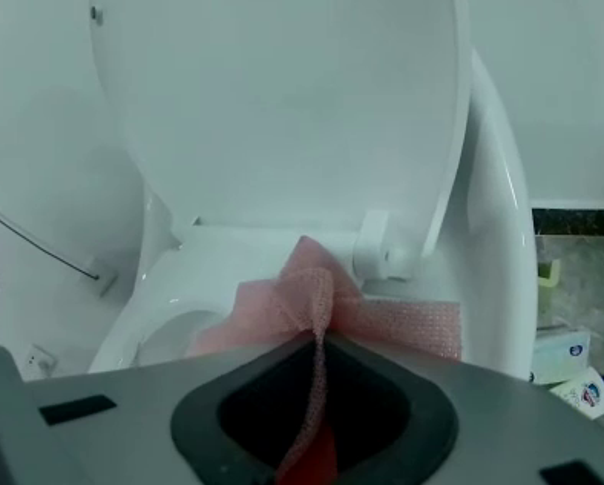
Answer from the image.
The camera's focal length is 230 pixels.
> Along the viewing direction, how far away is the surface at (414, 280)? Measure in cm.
around 12.8 cm
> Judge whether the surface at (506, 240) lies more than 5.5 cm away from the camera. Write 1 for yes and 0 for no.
1
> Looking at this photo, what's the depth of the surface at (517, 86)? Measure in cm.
around 25.3 cm
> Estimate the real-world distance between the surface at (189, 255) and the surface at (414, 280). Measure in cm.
around 23.7 cm
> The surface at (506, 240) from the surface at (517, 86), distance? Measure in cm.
around 43.2 cm
